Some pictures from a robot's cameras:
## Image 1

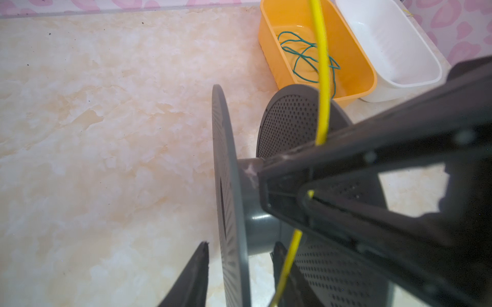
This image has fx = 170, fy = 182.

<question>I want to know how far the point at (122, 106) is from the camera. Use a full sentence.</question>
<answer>As far as I can tell, the point at (122, 106) is 0.283 meters from the camera.</answer>
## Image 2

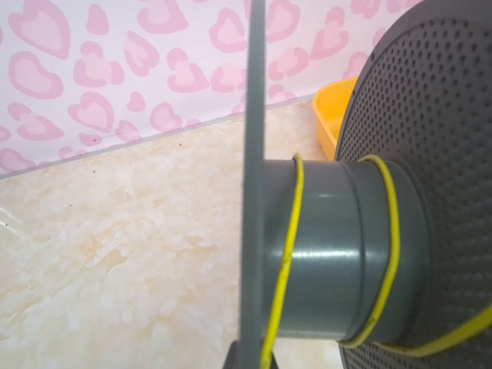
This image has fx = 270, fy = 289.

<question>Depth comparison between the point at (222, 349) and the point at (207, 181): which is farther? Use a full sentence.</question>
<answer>Comparing the point at (222, 349) with the point at (207, 181), the object at greater depth is the point at (207, 181).</answer>
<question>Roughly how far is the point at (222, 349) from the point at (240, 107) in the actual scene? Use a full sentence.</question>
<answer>The straight-line distance between the point at (222, 349) and the point at (240, 107) is 0.404 meters.</answer>
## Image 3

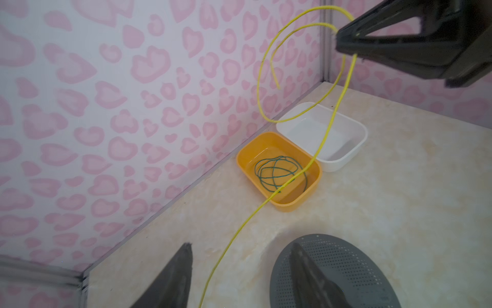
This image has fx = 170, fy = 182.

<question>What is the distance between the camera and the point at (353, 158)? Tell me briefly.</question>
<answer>The point at (353, 158) is at a depth of 0.495 meters.</answer>
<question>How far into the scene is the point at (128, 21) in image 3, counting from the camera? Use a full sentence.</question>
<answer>The point at (128, 21) in image 3 has a depth from the camera of 0.380 meters.</answer>
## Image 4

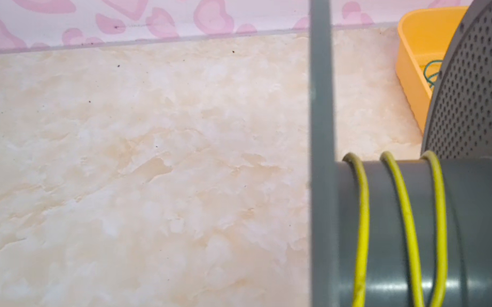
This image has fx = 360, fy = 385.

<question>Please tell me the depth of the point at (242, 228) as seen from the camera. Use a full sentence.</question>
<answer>Measured from the camera, the point at (242, 228) is 0.382 meters away.</answer>
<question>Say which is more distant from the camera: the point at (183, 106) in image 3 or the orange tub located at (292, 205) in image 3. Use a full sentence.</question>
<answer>Of the point at (183, 106) in image 3 and the orange tub located at (292, 205) in image 3, the one with the larger depth is the point at (183, 106) in image 3.</answer>
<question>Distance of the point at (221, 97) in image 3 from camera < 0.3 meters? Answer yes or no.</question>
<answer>No.</answer>
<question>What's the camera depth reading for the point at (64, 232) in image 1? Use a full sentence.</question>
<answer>The point at (64, 232) in image 1 lies at roughly 0.218 meters from the camera.</answer>
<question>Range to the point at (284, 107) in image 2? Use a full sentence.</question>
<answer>The point at (284, 107) in image 2 appears at a camera distance of 0.513 meters.</answer>
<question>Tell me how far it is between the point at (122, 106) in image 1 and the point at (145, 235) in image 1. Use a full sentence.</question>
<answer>Measured in 3D, the distance from the point at (122, 106) in image 1 to the point at (145, 235) in image 1 is 0.196 meters.</answer>
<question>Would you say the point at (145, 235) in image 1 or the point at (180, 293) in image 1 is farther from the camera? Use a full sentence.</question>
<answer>From the camera's viewpoint, the farther of the point at (145, 235) in image 1 and the point at (180, 293) in image 1 is the point at (145, 235) in image 1.</answer>
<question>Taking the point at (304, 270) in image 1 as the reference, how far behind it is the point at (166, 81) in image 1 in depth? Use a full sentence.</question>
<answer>The offset in depth of the point at (166, 81) in image 1 relative to the point at (304, 270) in image 1 is 0.182 meters.</answer>
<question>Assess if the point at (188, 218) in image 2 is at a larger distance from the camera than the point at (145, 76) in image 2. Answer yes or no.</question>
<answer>No.</answer>
